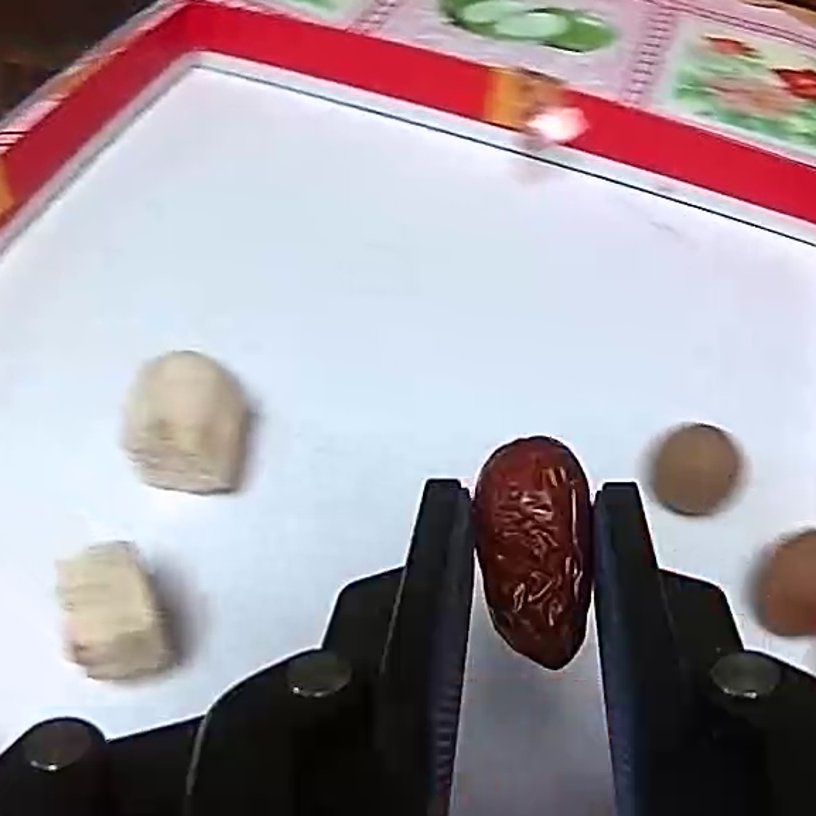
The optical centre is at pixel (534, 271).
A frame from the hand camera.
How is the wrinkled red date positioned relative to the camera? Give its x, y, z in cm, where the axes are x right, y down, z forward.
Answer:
(0.1, 3.6, 11.9)
